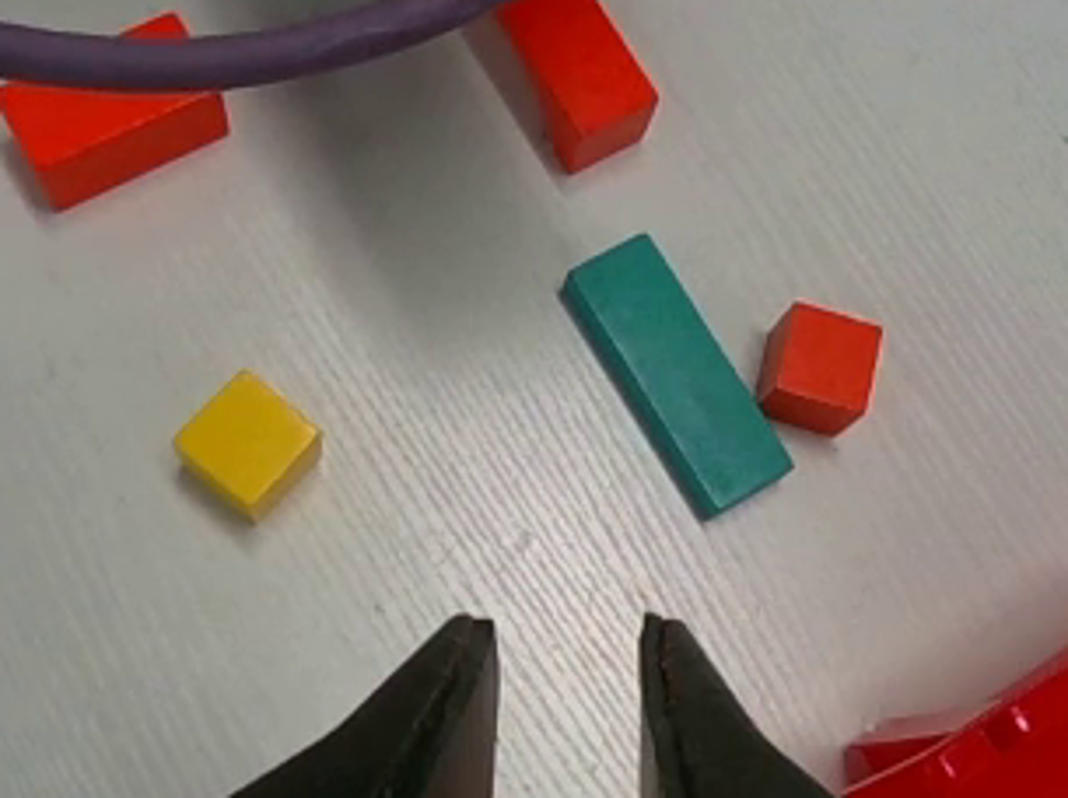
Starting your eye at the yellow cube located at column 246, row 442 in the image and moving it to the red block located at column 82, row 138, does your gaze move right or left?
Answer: left
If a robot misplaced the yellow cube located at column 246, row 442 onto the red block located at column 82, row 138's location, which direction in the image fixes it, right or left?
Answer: right
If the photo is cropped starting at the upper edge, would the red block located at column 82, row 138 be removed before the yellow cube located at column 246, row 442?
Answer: yes
